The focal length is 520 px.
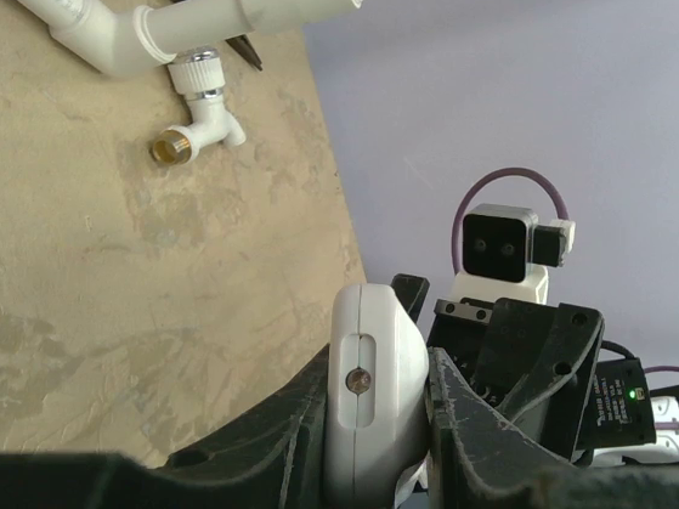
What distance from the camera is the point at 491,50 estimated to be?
0.663m

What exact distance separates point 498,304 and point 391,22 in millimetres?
529

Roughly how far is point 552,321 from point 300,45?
53.3 cm

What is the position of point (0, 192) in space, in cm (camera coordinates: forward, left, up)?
(28.5, 16.6, 3.0)

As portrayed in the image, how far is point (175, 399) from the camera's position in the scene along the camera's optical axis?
0.365 m

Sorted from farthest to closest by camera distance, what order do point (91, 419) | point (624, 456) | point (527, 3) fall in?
point (527, 3), point (624, 456), point (91, 419)

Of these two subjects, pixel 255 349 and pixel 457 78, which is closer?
pixel 255 349

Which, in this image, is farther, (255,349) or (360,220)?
(360,220)

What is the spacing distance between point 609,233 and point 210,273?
0.543 m

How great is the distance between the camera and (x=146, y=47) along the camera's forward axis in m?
0.330

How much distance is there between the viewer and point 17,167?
0.295 m

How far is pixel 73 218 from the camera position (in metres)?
0.321

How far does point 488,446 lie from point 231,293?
38.6cm

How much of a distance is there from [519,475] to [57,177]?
1.040ft

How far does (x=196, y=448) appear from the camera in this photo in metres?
0.079

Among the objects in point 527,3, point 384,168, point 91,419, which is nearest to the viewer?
point 91,419

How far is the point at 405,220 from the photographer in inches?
30.15

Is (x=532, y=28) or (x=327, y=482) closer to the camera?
(x=327, y=482)

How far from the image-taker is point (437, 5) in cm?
67.0

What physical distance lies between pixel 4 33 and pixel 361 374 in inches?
11.90

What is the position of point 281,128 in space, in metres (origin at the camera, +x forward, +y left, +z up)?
(0.584, 0.061, 0.136)

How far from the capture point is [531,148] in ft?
2.237

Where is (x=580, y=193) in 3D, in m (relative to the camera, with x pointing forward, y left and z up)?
(0.680, -0.330, 0.084)
